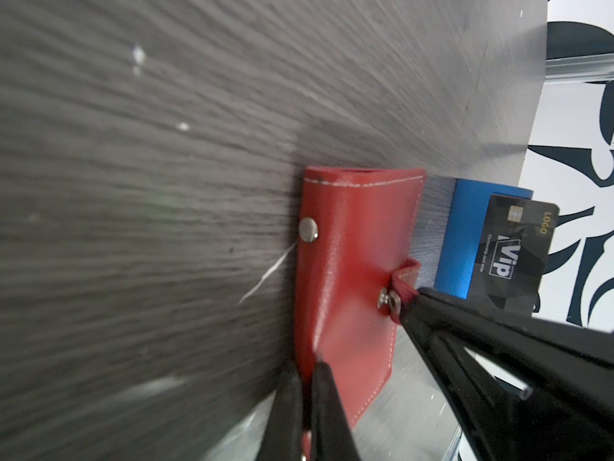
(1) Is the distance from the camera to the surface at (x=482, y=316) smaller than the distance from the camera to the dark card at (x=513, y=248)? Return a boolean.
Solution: True
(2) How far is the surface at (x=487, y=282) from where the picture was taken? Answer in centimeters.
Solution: Approx. 23.2 centimeters.
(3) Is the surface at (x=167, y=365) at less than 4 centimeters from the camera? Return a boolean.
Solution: False
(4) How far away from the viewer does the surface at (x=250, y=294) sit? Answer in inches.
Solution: Approx. 3.1 inches.
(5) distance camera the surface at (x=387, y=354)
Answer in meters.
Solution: Approx. 0.154 meters.
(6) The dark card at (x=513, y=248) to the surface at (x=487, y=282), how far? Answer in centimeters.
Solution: Approx. 3.1 centimeters.
